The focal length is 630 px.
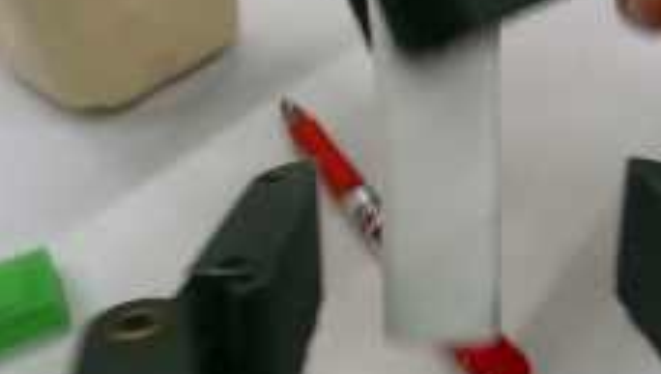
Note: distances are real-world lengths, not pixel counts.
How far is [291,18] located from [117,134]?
0.328 ft

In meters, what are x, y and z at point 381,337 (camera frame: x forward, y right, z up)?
(0.186, 0.015, -0.044)

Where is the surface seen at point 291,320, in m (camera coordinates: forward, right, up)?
(0.082, -0.005, -0.017)

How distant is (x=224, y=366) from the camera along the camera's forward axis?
7.3cm

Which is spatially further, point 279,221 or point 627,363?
point 627,363

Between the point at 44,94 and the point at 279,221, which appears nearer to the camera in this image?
the point at 279,221

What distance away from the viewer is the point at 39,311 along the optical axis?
0.613 ft

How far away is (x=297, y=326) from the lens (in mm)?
86

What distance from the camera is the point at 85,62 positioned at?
228mm

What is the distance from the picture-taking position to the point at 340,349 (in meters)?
0.184

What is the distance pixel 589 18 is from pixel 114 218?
0.234m

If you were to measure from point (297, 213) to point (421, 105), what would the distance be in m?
0.028

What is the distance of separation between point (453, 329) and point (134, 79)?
175 millimetres

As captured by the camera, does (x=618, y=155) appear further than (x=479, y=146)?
Yes

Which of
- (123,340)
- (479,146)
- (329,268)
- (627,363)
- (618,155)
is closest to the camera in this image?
(123,340)

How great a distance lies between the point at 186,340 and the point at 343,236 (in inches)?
5.75

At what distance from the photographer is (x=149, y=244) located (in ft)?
0.698

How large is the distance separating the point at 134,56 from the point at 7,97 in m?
0.065

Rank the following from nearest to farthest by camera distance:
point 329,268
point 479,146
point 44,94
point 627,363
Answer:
point 479,146 < point 627,363 < point 329,268 < point 44,94

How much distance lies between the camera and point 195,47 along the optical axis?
0.256 m

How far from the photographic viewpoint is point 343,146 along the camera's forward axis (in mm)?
241

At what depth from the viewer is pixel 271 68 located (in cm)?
27.4

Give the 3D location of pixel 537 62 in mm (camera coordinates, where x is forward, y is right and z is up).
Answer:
(274, 94, 56)
